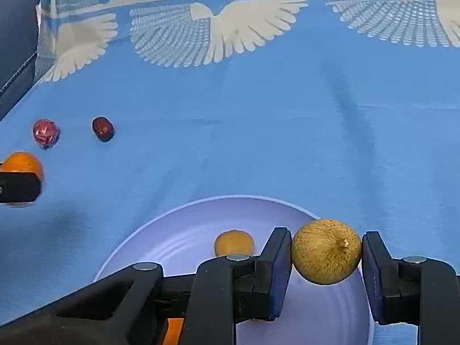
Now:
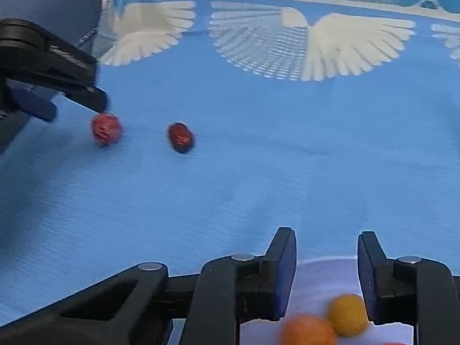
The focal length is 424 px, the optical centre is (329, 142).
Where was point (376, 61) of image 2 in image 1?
[269, 36]
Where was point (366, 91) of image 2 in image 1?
[258, 64]
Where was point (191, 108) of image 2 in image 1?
[113, 104]
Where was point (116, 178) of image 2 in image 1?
[55, 171]
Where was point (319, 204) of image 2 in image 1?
[210, 163]
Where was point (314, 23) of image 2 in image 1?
[218, 13]
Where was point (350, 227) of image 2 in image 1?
[234, 178]
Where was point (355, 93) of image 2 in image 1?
[248, 66]
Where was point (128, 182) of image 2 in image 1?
[64, 172]
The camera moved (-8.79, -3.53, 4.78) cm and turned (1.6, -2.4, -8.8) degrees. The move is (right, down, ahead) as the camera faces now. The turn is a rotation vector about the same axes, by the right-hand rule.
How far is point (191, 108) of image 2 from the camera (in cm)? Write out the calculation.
Same point in image 1: (113, 104)
Lens distortion: too large to triangulate
Estimated depth ≈ 43.1 cm
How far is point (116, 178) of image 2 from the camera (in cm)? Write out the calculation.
Same point in image 1: (55, 171)
Lens distortion: too large to triangulate
Estimated depth ≈ 35.3 cm
